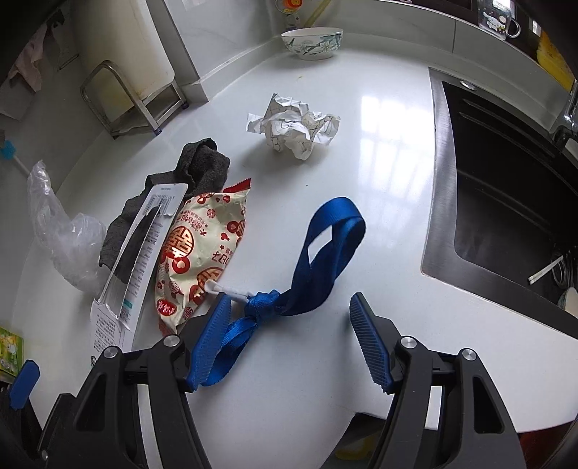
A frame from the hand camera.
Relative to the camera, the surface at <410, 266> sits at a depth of 12.8 centimetres.
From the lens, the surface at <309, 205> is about 16.0 centimetres away.
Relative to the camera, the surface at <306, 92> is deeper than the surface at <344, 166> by 6.8 centimetres.
